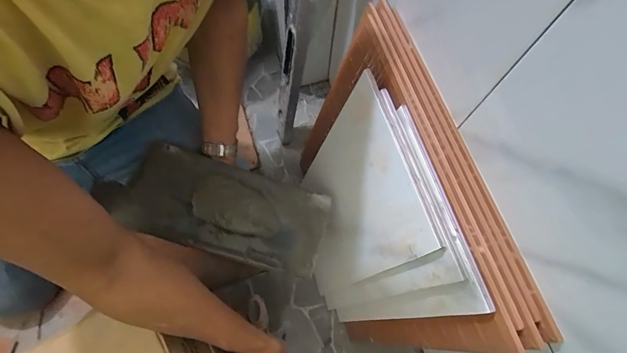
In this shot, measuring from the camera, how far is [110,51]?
0.768ft

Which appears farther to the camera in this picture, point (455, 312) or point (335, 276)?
point (335, 276)

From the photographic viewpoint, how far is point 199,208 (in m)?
0.447

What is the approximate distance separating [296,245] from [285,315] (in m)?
0.262

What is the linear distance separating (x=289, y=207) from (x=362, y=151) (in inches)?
5.51

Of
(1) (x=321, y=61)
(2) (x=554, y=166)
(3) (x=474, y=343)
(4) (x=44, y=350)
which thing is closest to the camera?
(2) (x=554, y=166)

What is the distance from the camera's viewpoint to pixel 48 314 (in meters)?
0.606

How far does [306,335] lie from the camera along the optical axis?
619mm

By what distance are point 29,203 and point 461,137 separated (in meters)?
0.390

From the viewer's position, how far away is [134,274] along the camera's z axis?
316 millimetres

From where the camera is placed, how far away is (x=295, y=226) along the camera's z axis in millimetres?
464

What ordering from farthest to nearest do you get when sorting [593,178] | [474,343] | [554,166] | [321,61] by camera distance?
[321,61], [474,343], [554,166], [593,178]

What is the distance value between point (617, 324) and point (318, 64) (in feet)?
2.430

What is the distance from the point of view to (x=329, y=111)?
568 mm

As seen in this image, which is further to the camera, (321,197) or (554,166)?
(321,197)

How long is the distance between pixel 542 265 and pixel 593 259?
0.046 m

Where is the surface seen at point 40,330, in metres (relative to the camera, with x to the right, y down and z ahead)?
(-0.565, 0.317, 0.611)

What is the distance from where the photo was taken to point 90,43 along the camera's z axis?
0.214 meters

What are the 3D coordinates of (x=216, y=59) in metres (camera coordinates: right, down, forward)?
(-0.140, -0.166, 0.449)

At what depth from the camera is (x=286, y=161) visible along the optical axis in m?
0.781

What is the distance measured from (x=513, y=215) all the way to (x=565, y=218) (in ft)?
0.160

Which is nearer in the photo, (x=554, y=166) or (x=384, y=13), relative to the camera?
(x=554, y=166)

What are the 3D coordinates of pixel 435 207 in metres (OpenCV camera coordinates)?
(0.123, 0.032, 0.327)
